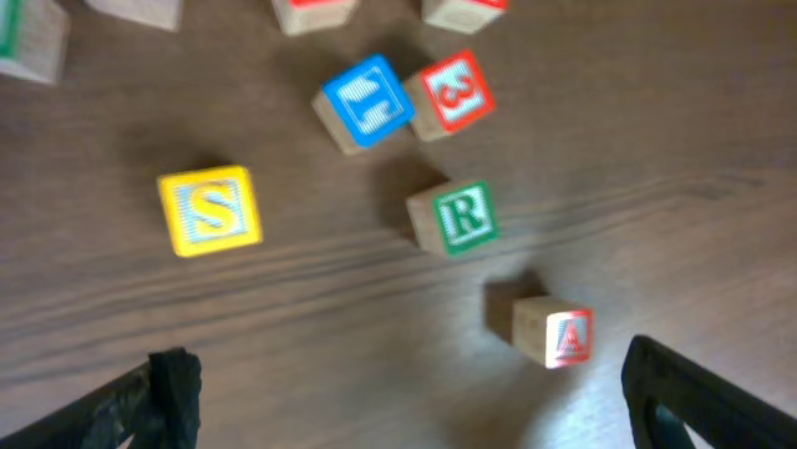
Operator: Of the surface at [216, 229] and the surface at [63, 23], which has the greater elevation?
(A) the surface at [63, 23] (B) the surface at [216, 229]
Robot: B
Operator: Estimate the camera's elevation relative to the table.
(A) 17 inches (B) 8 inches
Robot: B
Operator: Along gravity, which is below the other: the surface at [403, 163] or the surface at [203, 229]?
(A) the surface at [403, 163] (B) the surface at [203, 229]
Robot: A
